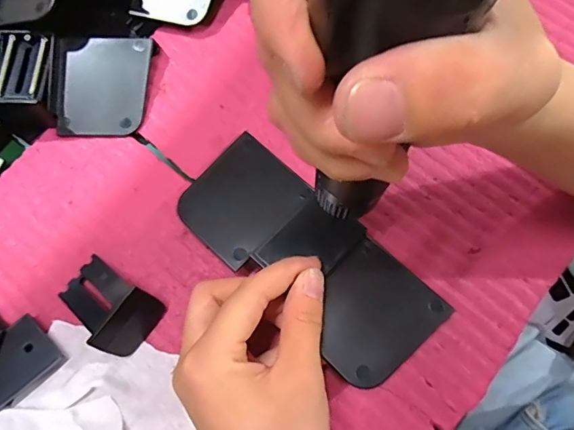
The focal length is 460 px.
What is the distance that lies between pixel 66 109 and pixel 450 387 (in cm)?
30.4

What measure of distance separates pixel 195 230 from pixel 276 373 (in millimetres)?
104

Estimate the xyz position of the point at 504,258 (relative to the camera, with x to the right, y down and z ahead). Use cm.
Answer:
(13.3, 2.6, 28.4)

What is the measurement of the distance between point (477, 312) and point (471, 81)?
0.697ft

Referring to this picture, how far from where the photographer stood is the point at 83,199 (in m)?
0.309

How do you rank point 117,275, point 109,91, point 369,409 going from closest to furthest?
point 369,409 < point 117,275 < point 109,91

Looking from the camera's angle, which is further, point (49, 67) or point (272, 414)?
point (49, 67)

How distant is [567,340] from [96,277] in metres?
0.902

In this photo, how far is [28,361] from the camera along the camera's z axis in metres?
0.272

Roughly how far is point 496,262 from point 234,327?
0.551ft

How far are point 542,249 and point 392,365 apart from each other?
12.2 cm

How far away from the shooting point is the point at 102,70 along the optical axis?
0.325 meters

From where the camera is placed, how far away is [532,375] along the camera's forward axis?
0.451 meters

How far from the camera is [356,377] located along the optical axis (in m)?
0.245

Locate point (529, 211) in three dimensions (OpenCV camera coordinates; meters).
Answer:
(0.151, -0.002, 0.289)

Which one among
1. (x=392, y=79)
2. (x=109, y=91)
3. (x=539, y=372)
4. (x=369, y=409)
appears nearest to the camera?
(x=392, y=79)

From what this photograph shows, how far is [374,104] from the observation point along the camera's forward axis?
0.319 feet

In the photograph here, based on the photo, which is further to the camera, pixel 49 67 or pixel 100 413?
pixel 49 67

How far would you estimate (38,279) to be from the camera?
0.965ft

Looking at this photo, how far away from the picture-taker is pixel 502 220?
0.290 metres

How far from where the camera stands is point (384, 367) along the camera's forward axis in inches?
9.79

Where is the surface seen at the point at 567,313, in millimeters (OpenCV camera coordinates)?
(537, 189, 888)

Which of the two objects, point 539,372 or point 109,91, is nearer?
point 109,91
